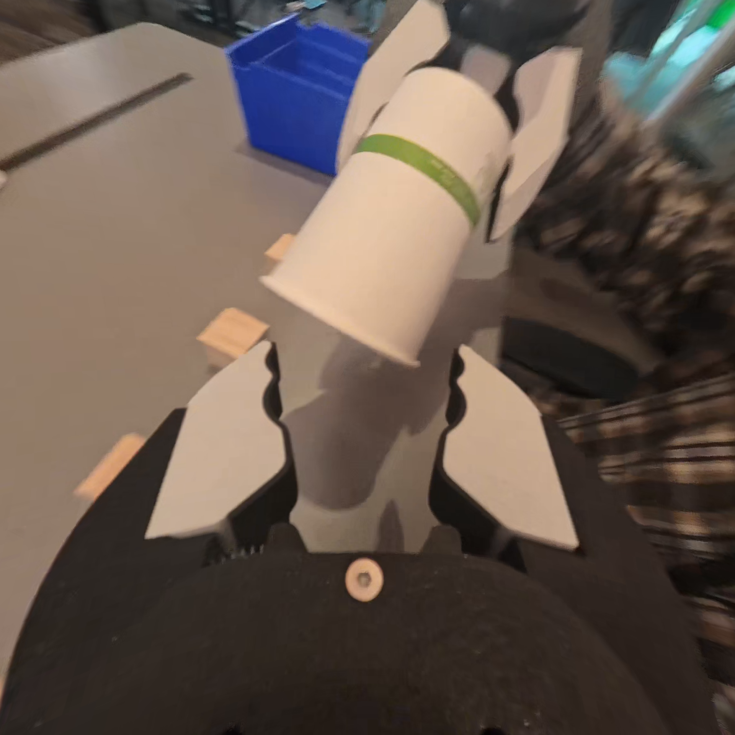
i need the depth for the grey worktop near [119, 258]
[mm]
approx. 315 mm
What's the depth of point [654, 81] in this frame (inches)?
approx. 134.6 in
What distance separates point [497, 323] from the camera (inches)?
approx. 14.6 in
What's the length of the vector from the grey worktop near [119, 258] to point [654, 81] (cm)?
approx. 554.7 cm
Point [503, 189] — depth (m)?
approx. 0.147 m
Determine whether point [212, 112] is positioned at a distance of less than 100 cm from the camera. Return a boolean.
true
